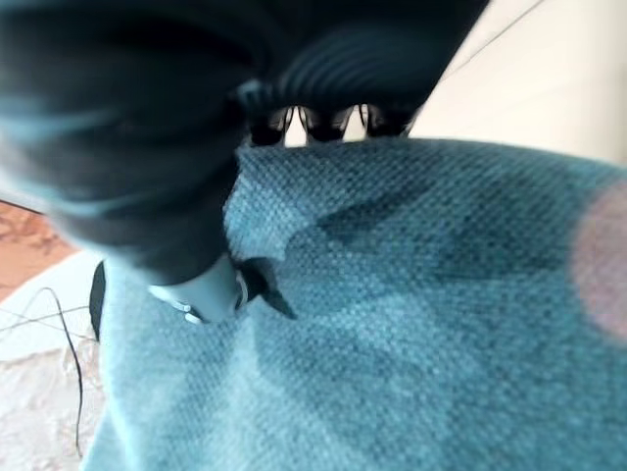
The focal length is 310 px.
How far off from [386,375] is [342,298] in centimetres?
2.6

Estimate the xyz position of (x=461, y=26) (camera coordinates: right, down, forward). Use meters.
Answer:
(0.031, -0.042, 0.058)

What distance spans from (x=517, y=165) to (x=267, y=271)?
0.08 meters

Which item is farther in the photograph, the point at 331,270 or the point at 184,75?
the point at 331,270

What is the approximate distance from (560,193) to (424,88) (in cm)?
4.9

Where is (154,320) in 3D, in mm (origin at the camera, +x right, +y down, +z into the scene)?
(-58, 28, 124)

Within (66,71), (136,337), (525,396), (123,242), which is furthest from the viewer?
(136,337)

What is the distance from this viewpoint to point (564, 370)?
0.265ft

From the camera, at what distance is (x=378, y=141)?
0.317 ft

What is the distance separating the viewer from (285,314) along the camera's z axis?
0.11 metres

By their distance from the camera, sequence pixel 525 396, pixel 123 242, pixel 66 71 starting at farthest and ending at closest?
pixel 525 396
pixel 123 242
pixel 66 71

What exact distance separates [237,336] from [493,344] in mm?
81

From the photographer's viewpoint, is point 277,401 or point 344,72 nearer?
point 344,72

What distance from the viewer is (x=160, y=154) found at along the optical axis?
0.05m

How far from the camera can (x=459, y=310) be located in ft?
0.29

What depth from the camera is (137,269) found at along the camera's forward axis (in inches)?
2.69

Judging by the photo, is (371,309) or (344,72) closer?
(344,72)

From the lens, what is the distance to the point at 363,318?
0.322 ft

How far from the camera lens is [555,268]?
0.09 metres

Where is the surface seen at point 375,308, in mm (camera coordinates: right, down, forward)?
(24, 18, 97)

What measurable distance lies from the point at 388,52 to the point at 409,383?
0.282 ft

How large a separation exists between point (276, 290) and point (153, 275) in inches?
1.76

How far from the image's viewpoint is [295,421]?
9.8 centimetres
